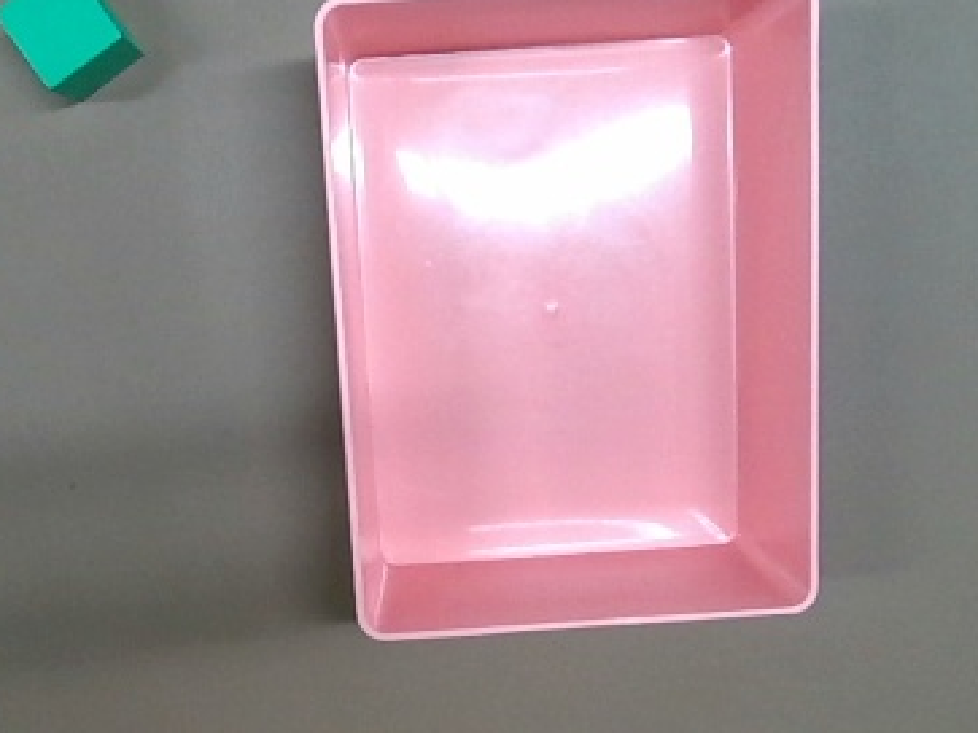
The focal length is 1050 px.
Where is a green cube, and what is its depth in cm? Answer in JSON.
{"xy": [57, 20], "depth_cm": 54.4}
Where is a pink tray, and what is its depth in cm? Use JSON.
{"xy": [572, 168], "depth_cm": 60.4}
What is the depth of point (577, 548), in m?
0.650
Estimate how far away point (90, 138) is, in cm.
60.0
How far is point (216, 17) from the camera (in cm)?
58.6
